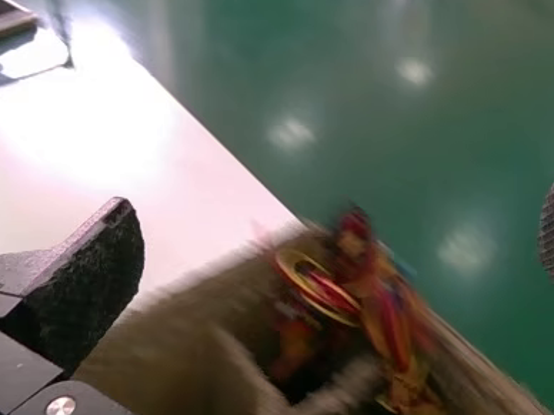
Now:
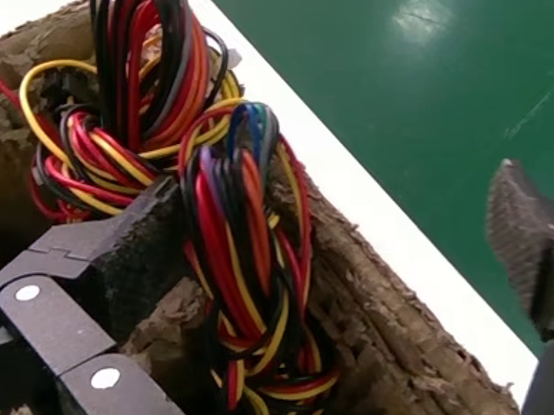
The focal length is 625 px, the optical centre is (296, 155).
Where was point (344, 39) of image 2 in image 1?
[401, 265]
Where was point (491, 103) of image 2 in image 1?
[540, 322]
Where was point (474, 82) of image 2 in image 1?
[522, 302]
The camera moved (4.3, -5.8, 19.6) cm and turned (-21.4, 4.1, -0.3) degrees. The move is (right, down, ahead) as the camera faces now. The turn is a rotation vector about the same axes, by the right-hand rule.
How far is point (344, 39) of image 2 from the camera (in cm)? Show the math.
In image 1: (401, 265)
Lens distortion: small
With the camera's turn undone = (401, 265) rotated by (21.4, -4.1, 0.3) degrees = (355, 29)
Shift in x = 355 − 344 = 11 px
Pixels from centre = 355 − 296 = 59 px
Depth = (focal length × move right − pixels from centre × move ahead) / shift = (625 × 4.3 − 59 × 19.6) / 11 = (2687.5 − 1156.4) / 11 = 1531.1 / 11 = 139.2 cm
